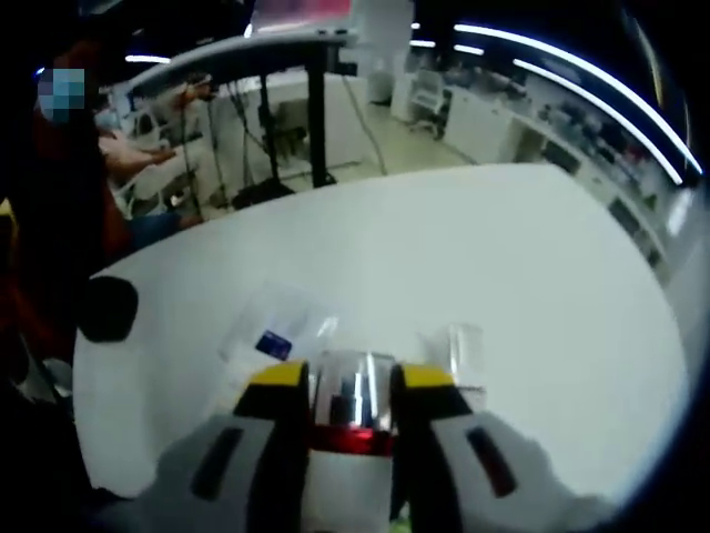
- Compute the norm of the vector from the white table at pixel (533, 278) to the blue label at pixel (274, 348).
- about 23.9 cm
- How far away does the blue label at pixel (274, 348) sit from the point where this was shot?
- about 13.4 cm
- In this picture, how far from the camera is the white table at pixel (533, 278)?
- about 18.2 cm
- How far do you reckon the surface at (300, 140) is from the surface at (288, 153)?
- about 13.9 cm
